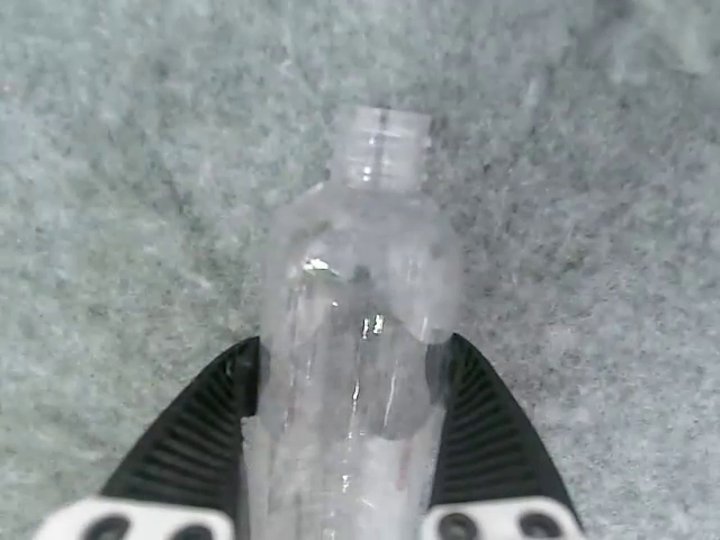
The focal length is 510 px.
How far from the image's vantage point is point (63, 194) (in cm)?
12.1

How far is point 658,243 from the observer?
0.128 m

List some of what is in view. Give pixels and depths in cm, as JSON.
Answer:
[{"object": "open-necked bottle", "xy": [362, 270], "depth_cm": 11.4}]

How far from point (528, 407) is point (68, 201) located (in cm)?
13.1

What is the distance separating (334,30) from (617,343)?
0.351 feet

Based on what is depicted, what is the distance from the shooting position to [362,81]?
0.372ft

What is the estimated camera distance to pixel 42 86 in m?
0.113

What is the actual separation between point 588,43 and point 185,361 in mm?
125

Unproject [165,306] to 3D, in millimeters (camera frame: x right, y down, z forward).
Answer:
(-52, 9, 131)

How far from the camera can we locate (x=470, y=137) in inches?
4.64

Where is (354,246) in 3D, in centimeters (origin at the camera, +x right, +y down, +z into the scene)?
(-0.3, -0.5, 11.3)

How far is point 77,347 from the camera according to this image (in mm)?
134

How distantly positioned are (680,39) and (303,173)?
8.9 centimetres

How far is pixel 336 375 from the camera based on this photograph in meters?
0.120

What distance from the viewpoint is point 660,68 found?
114mm
